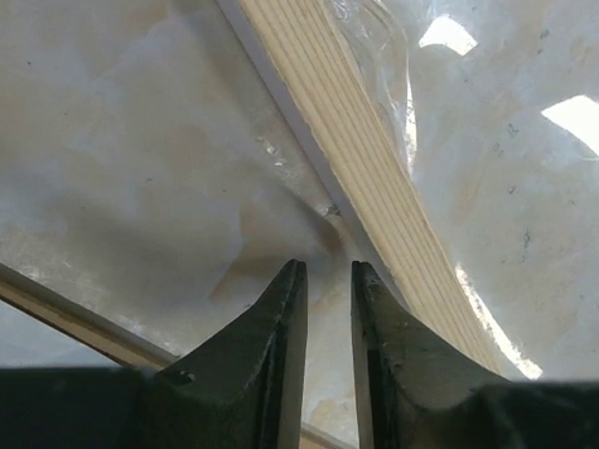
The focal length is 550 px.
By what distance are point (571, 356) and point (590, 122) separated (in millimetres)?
89

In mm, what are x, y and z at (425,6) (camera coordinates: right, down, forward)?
(33, -56, 137)

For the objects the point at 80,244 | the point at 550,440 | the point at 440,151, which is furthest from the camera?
the point at 440,151

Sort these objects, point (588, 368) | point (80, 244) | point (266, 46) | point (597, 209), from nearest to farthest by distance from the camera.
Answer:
point (266, 46) → point (80, 244) → point (597, 209) → point (588, 368)

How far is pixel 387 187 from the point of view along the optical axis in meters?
0.132

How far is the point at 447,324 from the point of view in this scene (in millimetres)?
149

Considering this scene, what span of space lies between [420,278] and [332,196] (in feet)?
0.105

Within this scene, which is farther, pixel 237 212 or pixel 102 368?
pixel 237 212

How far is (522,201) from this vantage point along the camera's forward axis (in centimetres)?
16.8

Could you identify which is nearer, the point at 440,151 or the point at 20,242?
the point at 20,242

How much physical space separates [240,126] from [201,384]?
77 millimetres

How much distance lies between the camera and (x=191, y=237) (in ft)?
0.463

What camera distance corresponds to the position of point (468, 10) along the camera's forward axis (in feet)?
0.462

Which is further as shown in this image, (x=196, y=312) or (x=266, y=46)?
(x=196, y=312)

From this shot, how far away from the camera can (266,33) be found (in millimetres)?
110

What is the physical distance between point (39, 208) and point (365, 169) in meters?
0.076

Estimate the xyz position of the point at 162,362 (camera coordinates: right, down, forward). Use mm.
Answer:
(-37, 37, 151)

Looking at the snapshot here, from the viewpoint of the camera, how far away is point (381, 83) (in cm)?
14.1

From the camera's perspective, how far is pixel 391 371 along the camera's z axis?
7.6 cm

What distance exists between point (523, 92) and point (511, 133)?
0.012 meters

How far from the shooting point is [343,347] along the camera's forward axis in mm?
167

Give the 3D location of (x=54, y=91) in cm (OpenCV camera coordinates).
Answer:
(-5.3, -2.9, 12.0)

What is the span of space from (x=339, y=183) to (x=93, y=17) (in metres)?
0.065
